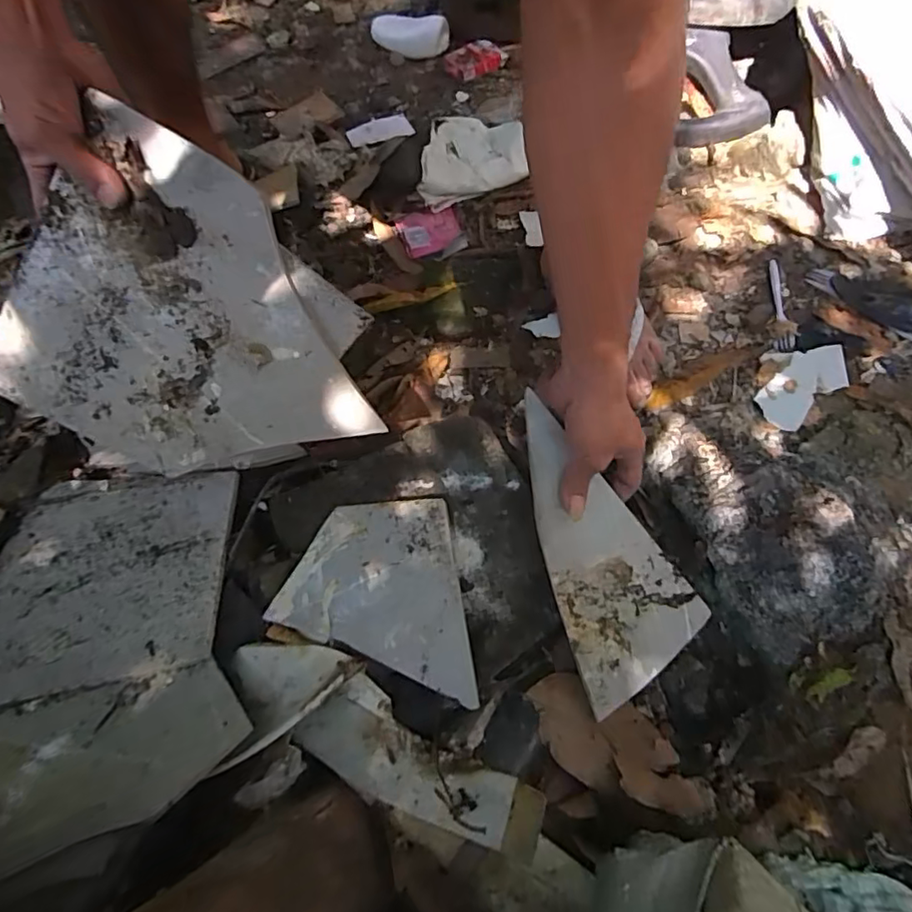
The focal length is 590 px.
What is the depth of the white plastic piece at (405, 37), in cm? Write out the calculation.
Opposite edges: (370, 36), (450, 36)
True size ≈ 14.0 cm
Size in pixels = 450 − 370 = 80 px
Distance from the camera = focal length × true size ÷ size in pixels = 590 × 14.0 ÷ 80 = 103.2 cm
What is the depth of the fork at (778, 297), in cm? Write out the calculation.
Opposite edges: (775, 258), (782, 351)
True size ≈ 11.8 cm
Size in pixels = √((782 − 775)² + (351 − 258)²) = 93 px
Distance from the camera = focal length × true size ÷ size in pixels = 590 × 11.8 ÷ 93 = 74.9 cm
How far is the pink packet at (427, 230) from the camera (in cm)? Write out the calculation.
Opposite edges: (400, 240), (459, 224)
True size ≈ 8.8 cm
Size in pixels = √((459 − 400)² + (240 − 224)²) = 61 px
Distance from the camera = focal length × true size ÷ size in pixels = 590 × 8.8 ÷ 61 = 85.1 cm
